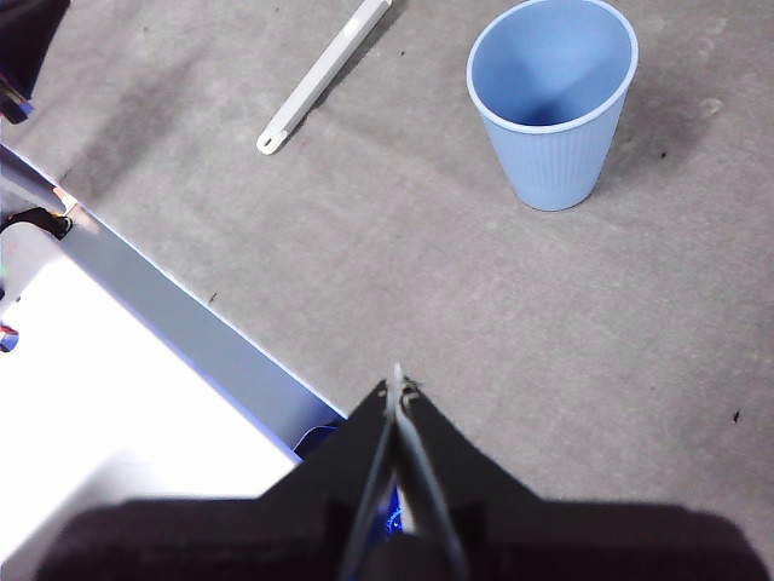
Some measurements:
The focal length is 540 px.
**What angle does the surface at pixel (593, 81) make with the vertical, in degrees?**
Approx. 8°

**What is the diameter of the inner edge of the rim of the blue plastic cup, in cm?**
Approx. 7.1 centimeters

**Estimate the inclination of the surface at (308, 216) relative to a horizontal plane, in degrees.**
Approx. 0°

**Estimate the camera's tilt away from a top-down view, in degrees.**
Approx. 26°

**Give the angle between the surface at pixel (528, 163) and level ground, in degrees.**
Approx. 81°

